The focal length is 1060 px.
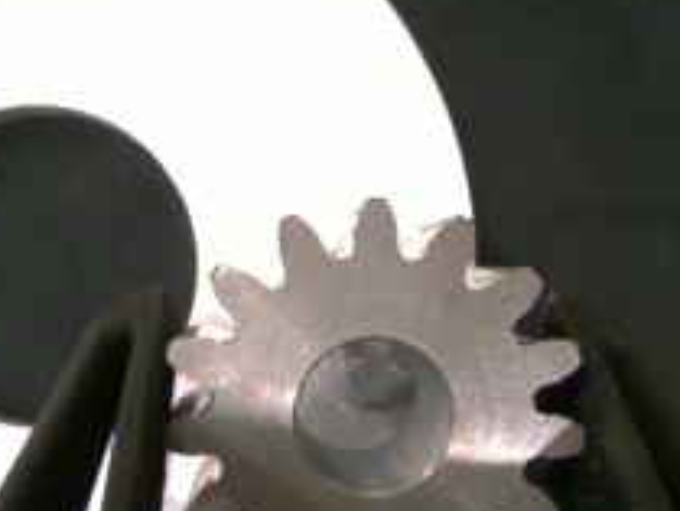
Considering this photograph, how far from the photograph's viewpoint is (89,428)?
0.096 metres

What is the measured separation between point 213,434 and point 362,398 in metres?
0.017

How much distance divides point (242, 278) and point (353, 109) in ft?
0.230

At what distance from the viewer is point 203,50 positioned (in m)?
0.168

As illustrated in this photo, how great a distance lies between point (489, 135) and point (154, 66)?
56 millimetres

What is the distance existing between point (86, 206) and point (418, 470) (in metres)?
0.091

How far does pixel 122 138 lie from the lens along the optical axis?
17.5 centimetres

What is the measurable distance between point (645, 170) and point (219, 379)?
4.05 inches

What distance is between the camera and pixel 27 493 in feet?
0.283

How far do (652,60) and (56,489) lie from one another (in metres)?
0.131

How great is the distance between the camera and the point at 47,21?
16.7cm

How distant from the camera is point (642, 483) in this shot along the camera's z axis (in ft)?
0.302

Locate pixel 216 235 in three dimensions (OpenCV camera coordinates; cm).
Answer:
(-2.0, -0.3, 16.7)

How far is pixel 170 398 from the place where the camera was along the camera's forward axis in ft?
0.346

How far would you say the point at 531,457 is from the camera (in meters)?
0.103

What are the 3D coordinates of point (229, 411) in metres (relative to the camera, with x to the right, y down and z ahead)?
(-0.011, 0.016, 0.103)

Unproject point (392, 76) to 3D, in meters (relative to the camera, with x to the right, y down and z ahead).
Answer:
(0.008, -0.027, 0.168)

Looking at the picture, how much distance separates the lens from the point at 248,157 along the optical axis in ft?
0.550
